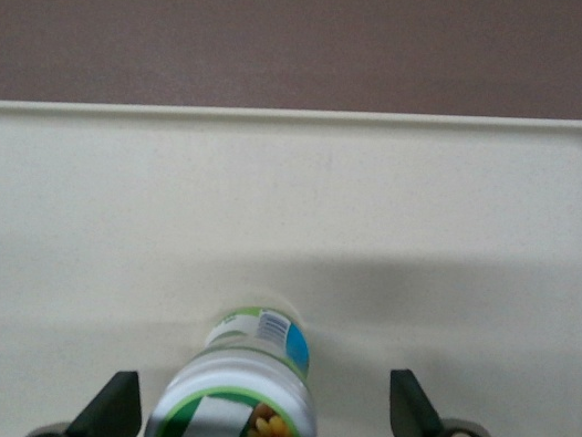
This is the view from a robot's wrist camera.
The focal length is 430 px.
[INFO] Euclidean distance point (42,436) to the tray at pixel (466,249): 0.184 m
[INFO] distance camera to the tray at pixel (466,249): 0.207 m
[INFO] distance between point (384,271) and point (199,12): 0.154 m
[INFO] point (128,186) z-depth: 0.209 m
